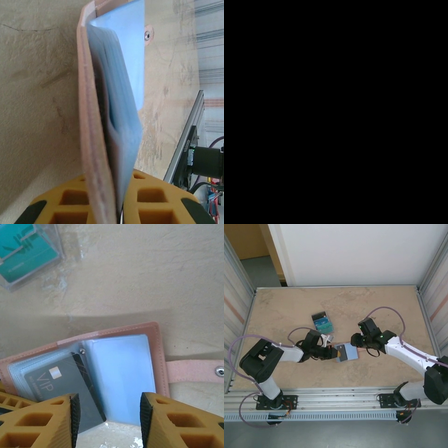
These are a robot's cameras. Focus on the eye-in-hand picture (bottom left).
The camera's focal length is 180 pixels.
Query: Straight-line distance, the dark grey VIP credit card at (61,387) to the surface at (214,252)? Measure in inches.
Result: 7.5
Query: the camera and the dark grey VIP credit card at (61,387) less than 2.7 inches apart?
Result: No
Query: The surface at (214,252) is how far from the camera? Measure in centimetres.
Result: 17.2
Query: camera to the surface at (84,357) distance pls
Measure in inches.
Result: 6.9
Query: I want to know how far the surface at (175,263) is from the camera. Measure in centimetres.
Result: 18.5
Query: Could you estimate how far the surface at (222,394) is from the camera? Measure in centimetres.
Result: 16.8
